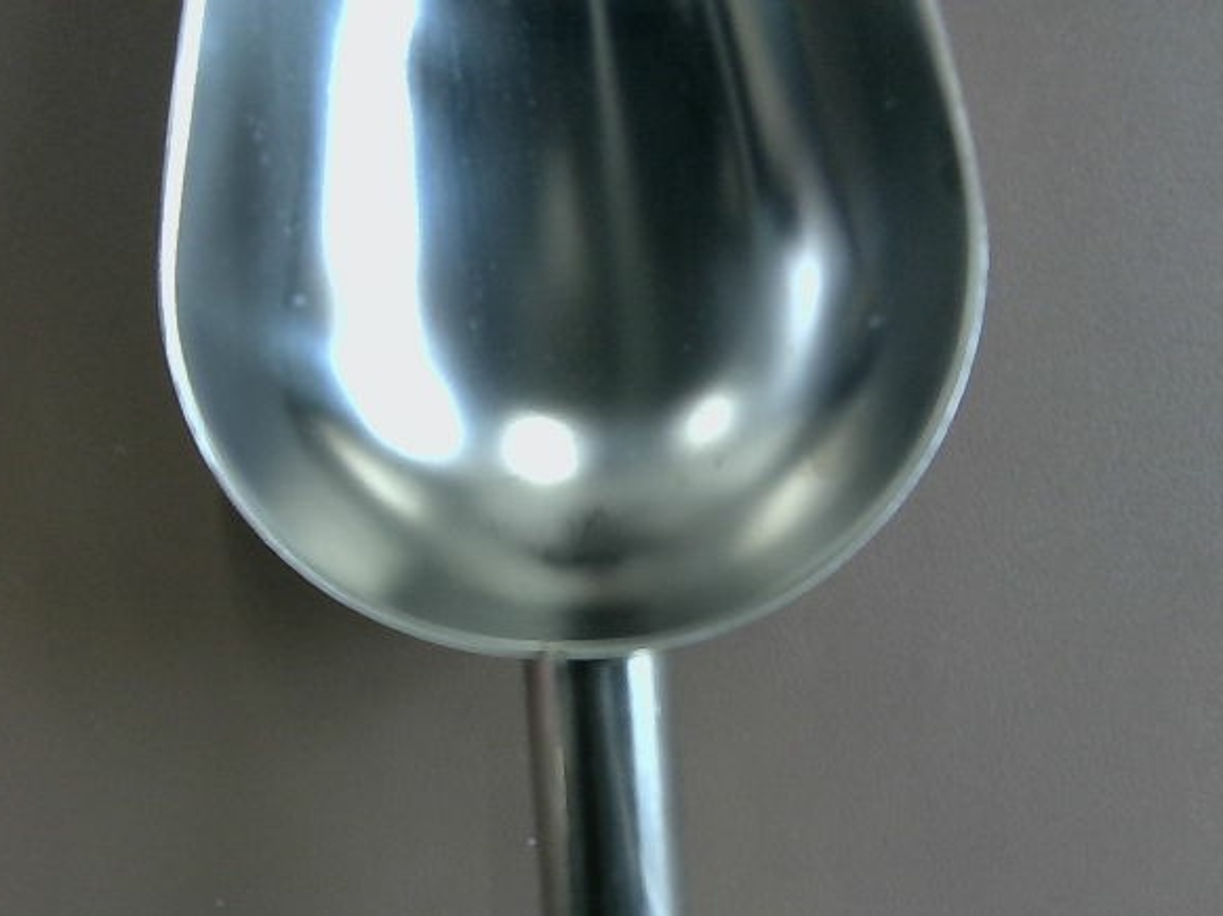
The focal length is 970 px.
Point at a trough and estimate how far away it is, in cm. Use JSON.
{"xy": [571, 319], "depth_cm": 14.0}
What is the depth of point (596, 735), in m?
0.147
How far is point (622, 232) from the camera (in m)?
0.140
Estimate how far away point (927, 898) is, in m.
0.171
